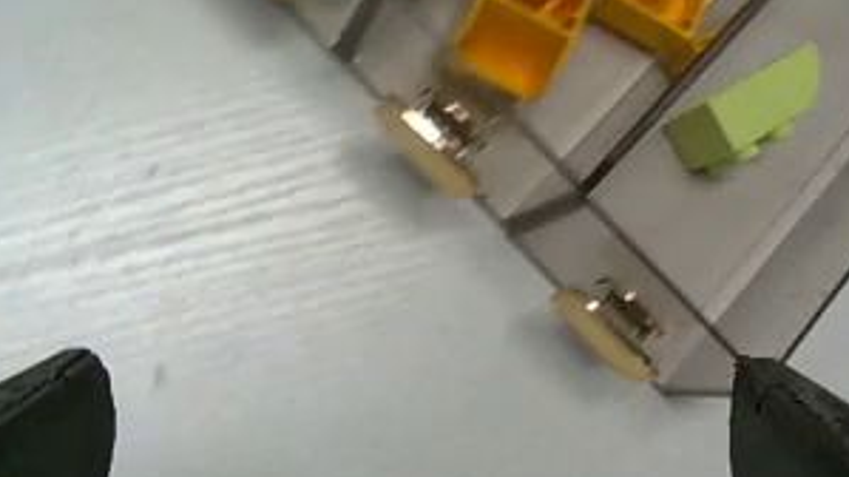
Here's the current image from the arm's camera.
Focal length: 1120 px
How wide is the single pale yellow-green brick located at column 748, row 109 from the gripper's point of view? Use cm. Around 2.2 cm across.
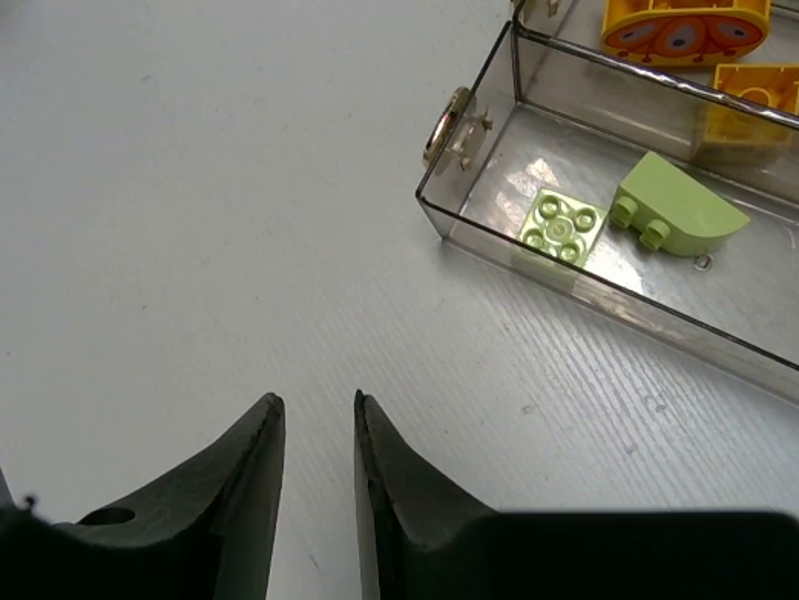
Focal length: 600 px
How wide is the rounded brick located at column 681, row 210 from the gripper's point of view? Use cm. Around 4.7 cm across.
